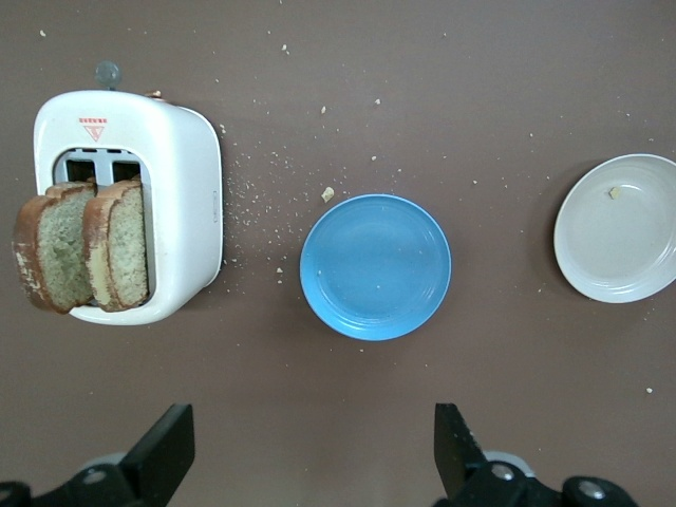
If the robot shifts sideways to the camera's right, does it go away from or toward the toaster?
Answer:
Away from
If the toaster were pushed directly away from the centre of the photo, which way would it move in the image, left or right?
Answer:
Left
